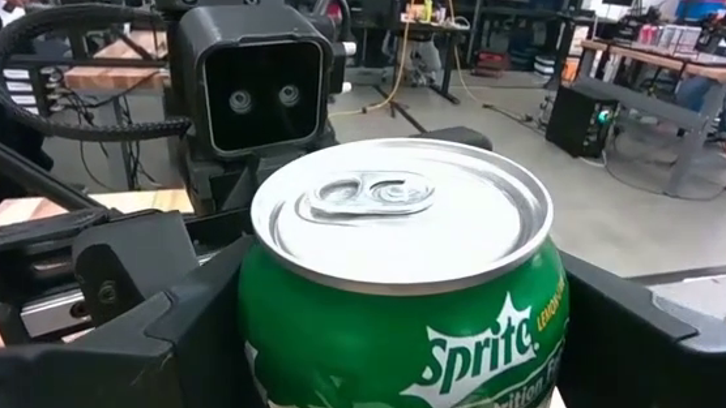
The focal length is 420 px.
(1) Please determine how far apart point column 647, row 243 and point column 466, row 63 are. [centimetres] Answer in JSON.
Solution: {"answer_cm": 345.9}
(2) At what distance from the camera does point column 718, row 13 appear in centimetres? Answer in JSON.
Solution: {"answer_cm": 284.6}
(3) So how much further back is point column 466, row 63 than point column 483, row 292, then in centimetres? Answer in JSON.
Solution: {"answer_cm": 504.0}
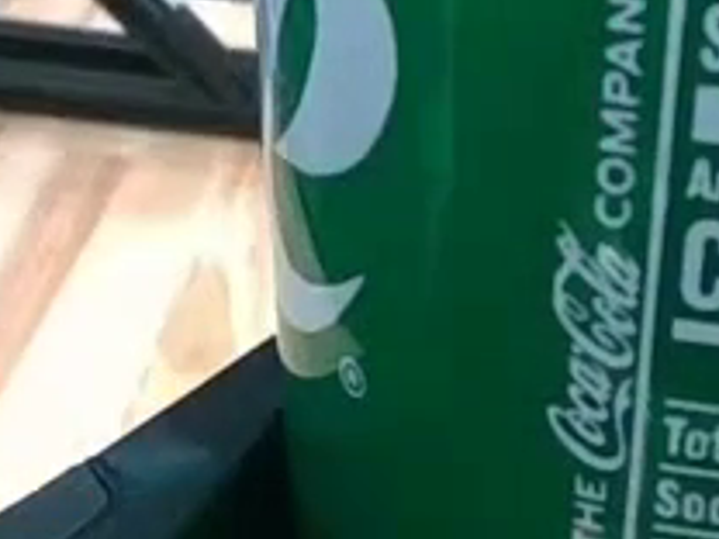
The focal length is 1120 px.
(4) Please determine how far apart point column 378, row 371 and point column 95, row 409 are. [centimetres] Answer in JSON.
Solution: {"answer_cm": 39.6}
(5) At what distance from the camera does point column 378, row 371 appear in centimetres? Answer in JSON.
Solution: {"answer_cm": 6.9}
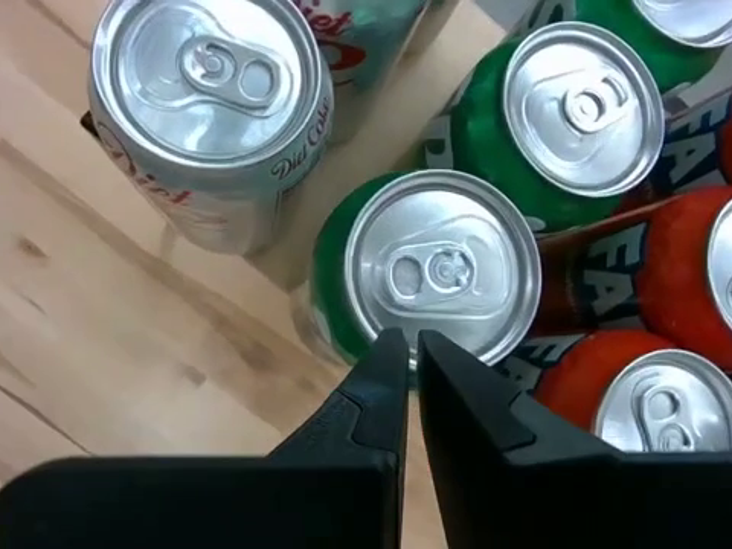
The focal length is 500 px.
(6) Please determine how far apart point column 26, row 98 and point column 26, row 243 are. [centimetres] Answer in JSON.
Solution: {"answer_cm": 10.8}
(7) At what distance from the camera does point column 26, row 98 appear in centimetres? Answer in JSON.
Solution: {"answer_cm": 36.3}
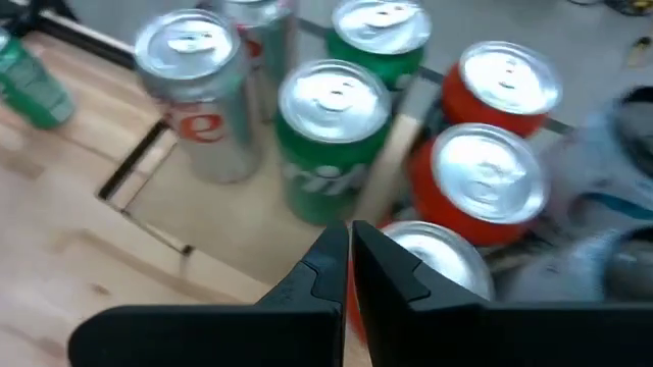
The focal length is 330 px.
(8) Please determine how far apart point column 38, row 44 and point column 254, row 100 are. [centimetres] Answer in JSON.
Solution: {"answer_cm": 53.3}
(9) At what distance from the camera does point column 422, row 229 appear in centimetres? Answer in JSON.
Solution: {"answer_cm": 14.7}
